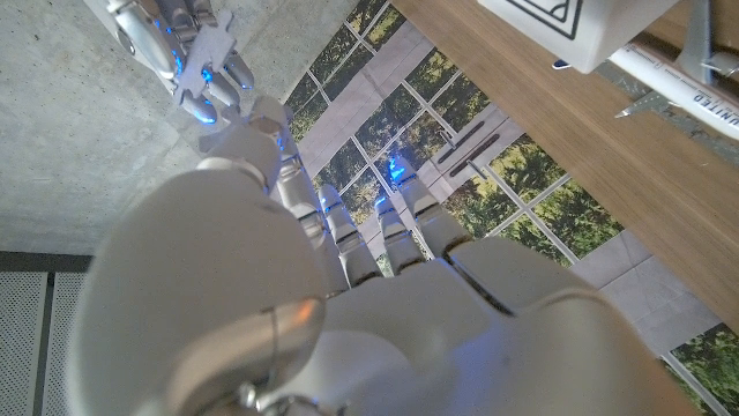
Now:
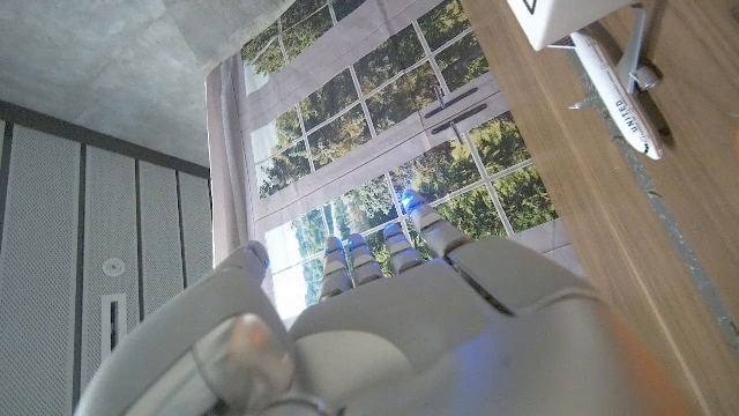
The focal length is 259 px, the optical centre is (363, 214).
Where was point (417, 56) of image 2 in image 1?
[414, 109]
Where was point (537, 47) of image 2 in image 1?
[587, 70]
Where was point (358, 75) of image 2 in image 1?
[361, 142]
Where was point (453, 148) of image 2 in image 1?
[477, 185]
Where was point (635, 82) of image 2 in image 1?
[713, 71]
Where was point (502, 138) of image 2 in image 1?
[527, 161]
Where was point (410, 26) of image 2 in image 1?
[400, 86]
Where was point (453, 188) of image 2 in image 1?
[491, 226]
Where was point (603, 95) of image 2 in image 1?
[668, 94]
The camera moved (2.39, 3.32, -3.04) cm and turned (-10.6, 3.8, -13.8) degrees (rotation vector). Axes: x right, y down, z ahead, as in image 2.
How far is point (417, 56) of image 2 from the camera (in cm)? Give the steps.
Same point in image 1: (414, 109)
Lens distortion: small, but non-square pixels can throw off triangulation
Depth ≈ 66.2 cm
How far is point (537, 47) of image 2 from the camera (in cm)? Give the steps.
Same point in image 1: (587, 70)
Lens distortion: small, but non-square pixels can throw off triangulation
Depth ≈ 18.9 cm
